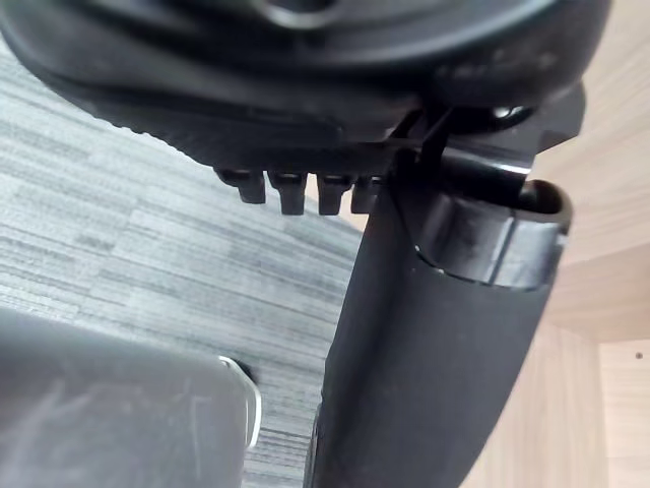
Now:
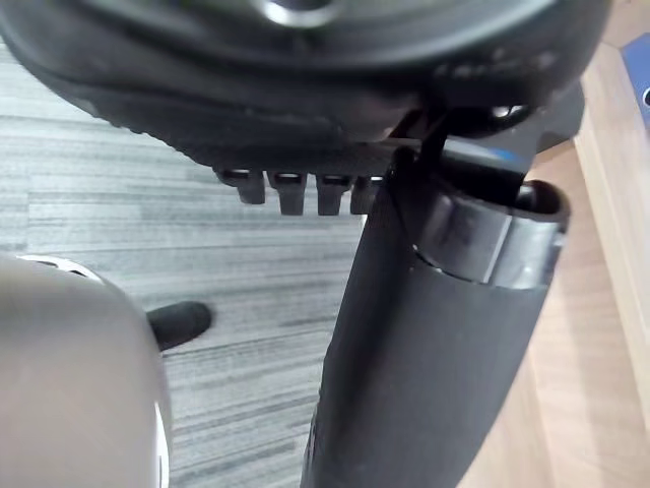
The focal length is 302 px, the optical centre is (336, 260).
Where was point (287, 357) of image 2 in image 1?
hidden
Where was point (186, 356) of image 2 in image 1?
hidden
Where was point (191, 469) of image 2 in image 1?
out of view
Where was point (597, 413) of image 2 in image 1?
out of view
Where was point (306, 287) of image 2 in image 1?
hidden
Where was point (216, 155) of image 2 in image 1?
on the gripper
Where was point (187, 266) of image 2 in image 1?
[250, 319]
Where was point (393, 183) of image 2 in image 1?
on the gripper
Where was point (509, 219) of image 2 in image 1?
on the gripper
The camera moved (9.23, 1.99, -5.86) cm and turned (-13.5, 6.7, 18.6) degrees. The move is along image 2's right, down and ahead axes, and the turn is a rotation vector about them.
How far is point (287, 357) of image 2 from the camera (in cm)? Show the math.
Same point in image 1: hidden, so can't triangulate
Depth ≈ 59.4 cm
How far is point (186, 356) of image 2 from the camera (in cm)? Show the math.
Same point in image 1: hidden, so can't triangulate
Depth ≈ 53.1 cm
